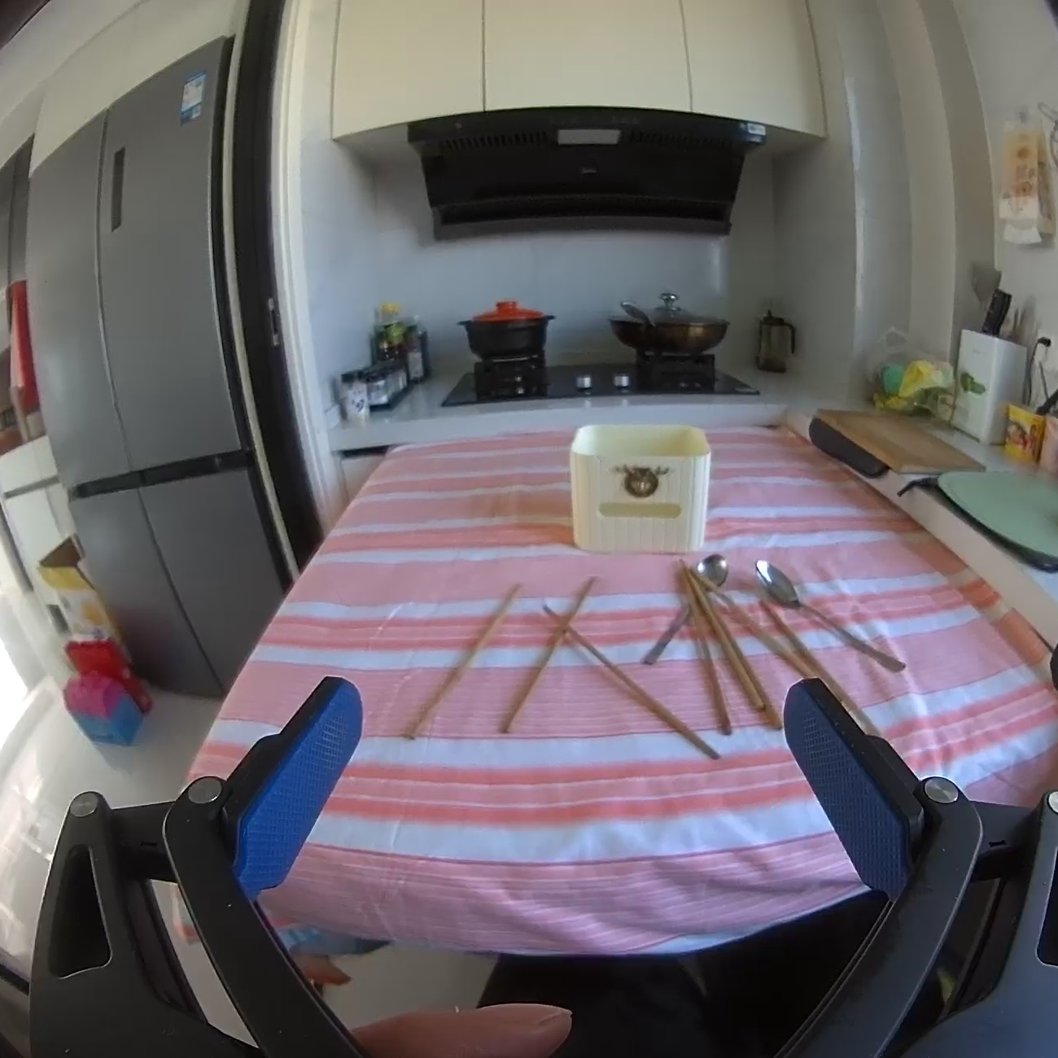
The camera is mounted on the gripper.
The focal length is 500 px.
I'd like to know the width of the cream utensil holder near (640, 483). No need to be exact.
around 16 cm
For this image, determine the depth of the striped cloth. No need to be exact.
around 29 cm
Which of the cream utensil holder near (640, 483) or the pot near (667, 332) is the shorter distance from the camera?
the cream utensil holder
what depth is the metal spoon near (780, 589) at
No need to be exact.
around 50 cm
